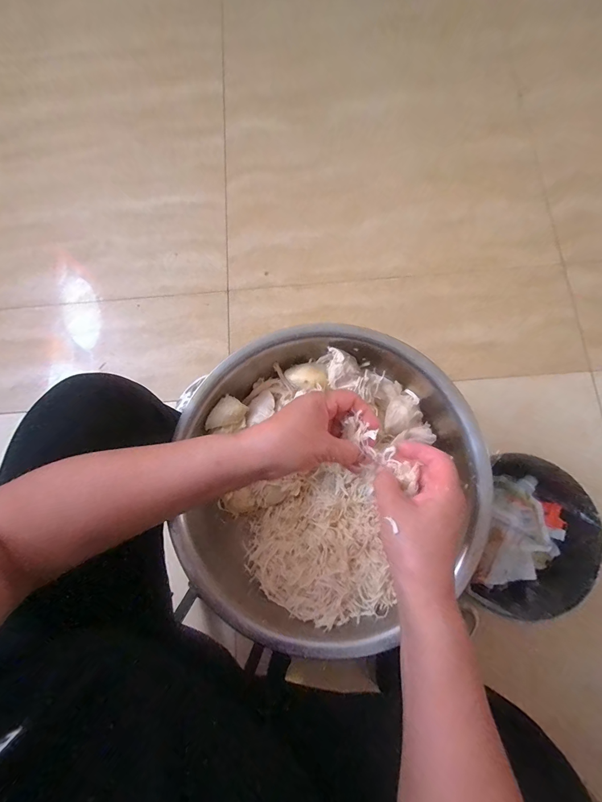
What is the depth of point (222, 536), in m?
0.400
